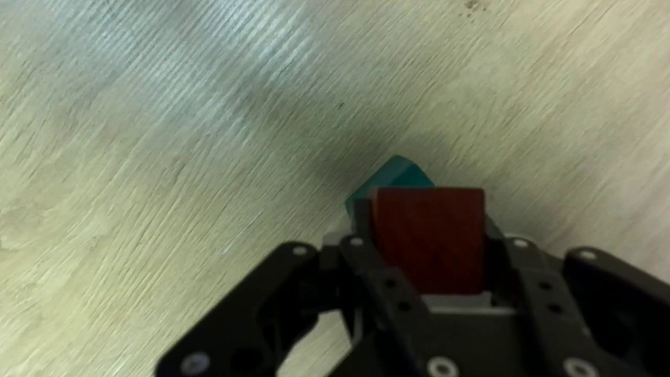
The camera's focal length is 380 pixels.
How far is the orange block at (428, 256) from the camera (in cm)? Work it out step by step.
Physical size ≈ 3.8 cm
Edge pixels: (428, 188), (428, 294)
Apparent size = 294 − 188 = 106 px
Distance = focal length × physical size ÷ apparent size = 380 × 3.8 ÷ 106 = 13.6 cm
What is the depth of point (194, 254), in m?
0.27
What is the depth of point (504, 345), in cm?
8.7
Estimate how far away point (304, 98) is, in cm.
25.7
